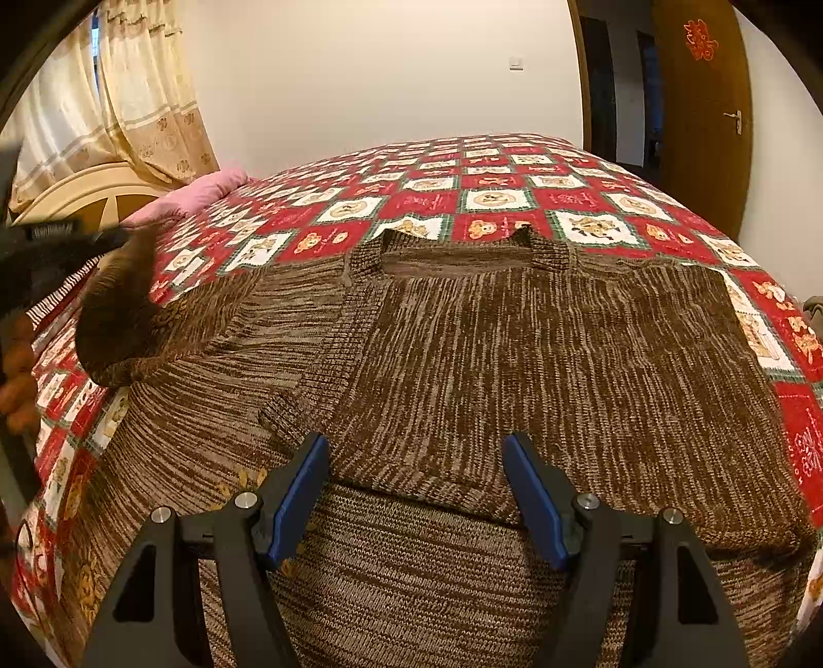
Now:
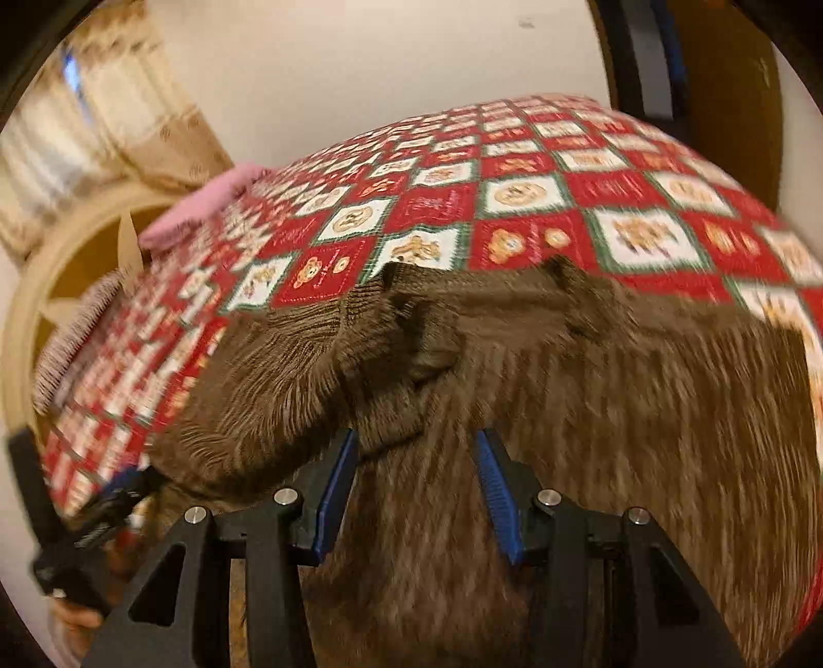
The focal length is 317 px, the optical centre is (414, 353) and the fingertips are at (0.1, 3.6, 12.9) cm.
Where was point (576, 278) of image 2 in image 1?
[540, 239]
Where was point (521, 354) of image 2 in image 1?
[499, 274]
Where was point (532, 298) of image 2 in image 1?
[504, 251]
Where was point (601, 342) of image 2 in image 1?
[559, 271]
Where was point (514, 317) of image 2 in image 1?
[490, 264]
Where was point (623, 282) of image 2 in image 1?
[575, 248]
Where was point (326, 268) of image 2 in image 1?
[325, 240]
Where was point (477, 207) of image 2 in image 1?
[458, 206]
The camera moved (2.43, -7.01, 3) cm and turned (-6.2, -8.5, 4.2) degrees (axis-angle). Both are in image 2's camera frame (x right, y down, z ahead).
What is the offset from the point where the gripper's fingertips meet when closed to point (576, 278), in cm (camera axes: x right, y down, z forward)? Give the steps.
Match in image 1: (540, 239)
Lens distortion: too large to triangulate
Depth ≈ 15.0 cm
Right of the camera ≈ 8.6 cm
Down from the camera ≈ -4.0 cm
From the fingertips = (right, down, depth) - fingertips = (8.6, -4.0, 15.0) - (0.1, 3.6, 12.9) = (8.5, -7.6, 2.1) cm
Would the fingertips close on that exact spot? no
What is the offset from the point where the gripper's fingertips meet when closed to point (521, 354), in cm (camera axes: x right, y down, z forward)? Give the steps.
Match in image 1: (499, 274)
Lens distortion: small
Without the rotation = (499, 274) rotated by (6.2, 8.5, -4.2) degrees = (548, 223)
Shift in y = 223 - 354 = -131 px
Pixels from centre = 223 - 353 = -130 px
Depth = (focal length × move down - pixels from centre × move ahead) / shift = (317 × (-7.01) - (-130) × 3) / (-131) = (-2222.17 - (-390)) / (-131) = -1832.17 / (-131) = 14.0 cm
Right of the camera ≈ 4.9 cm
Down from the camera ≈ 0.1 cm
From the fingertips = (right, down, depth) - fingertips = (4.9, 0.1, 14.0) - (0.1, 3.6, 12.9) = (4.8, -3.5, 1.1) cm
Would the fingertips close on that exact spot? no
